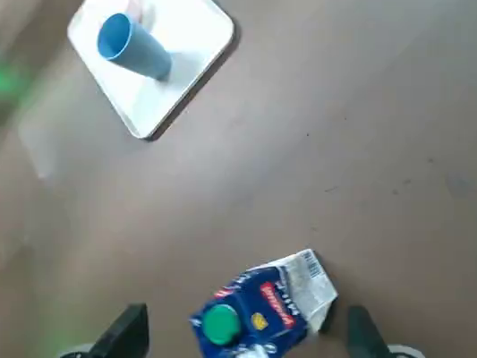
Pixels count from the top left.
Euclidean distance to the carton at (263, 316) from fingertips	157 mm
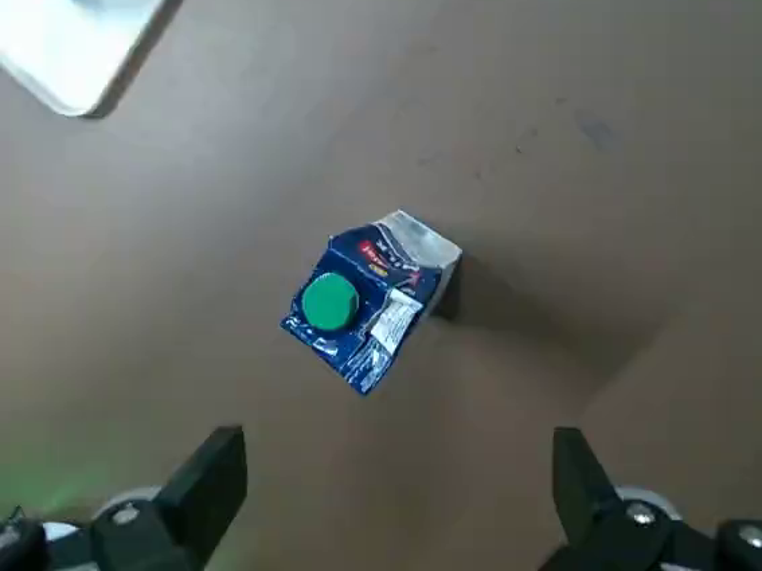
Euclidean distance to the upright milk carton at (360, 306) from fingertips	161 mm
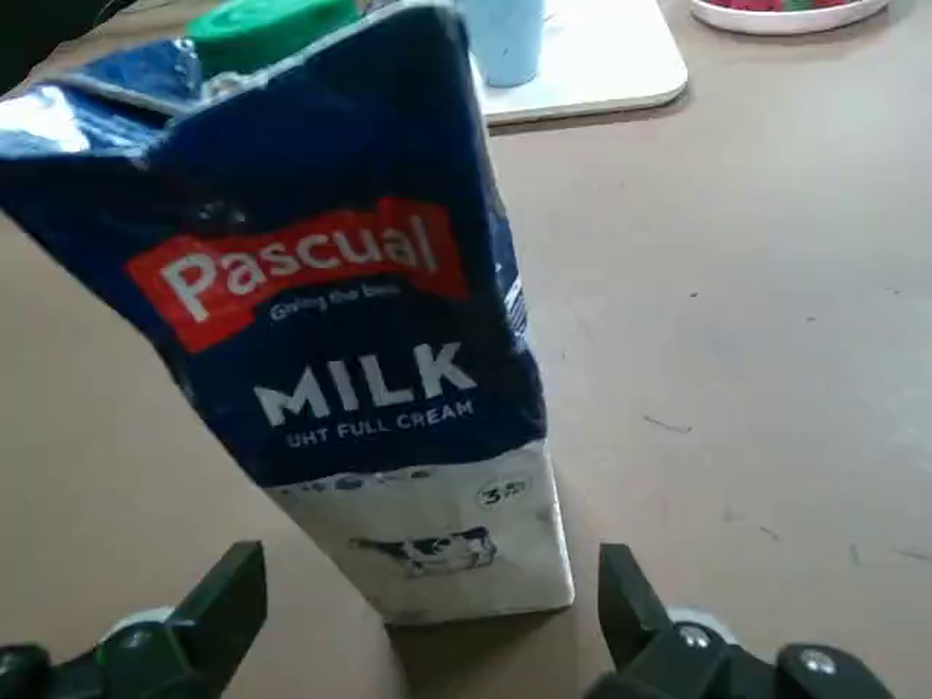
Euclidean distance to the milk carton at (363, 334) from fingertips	79 mm
